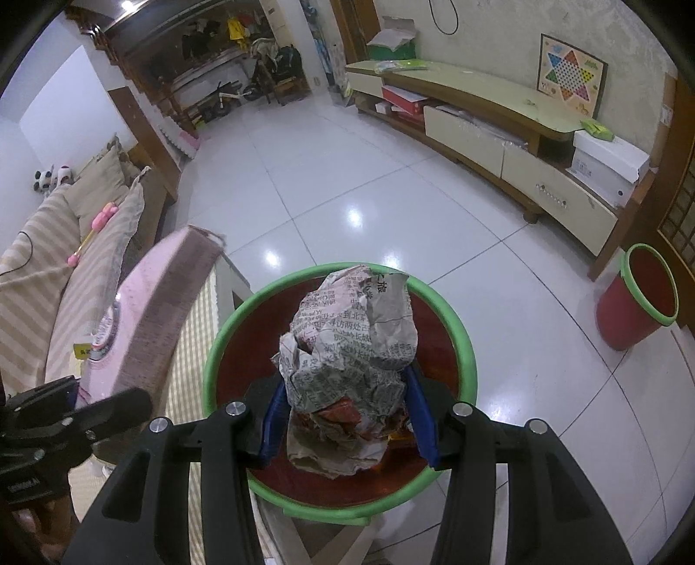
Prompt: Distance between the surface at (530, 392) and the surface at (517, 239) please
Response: 53.5 centimeters

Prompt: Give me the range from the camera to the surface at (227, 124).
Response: 269.4 centimeters

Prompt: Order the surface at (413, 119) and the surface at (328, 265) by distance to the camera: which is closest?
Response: the surface at (328, 265)

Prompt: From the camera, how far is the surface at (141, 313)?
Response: 9.9 centimeters

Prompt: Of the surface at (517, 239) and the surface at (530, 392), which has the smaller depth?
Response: the surface at (530, 392)

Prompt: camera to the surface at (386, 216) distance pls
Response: 100.4 centimeters

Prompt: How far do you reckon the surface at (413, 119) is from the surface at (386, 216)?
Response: 65.2 centimeters

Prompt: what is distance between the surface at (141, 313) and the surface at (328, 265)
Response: 20.9 centimeters

